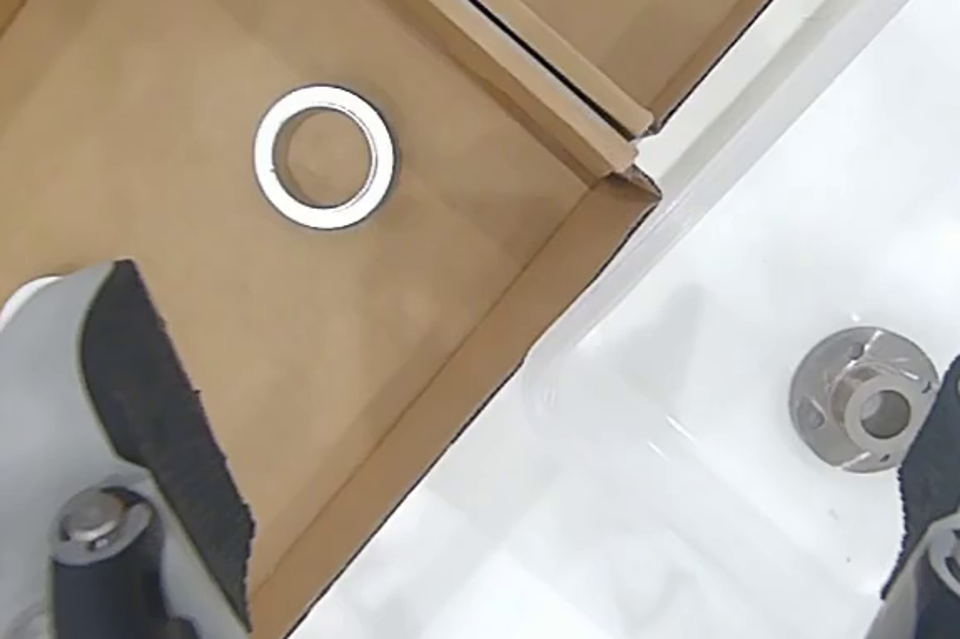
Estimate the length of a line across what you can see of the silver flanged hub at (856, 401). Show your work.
True size: about 5.4 cm
Edges: (823, 460), (894, 334)
Apparent size = sqrt((894 - 823)^2 + (460 - 334)^2) = 145 px
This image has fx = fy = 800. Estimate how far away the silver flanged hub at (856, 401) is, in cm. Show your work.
Depth = focal length * true size / apparent size = 800 * 5.4 / 145 = 29.8 cm
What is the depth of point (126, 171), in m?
0.293
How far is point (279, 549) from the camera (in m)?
0.313
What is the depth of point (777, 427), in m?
0.310
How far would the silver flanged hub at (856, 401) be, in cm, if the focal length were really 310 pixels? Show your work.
Depth = focal length * true size / apparent size = 310 * 5.4 / 145 = 11.5 cm
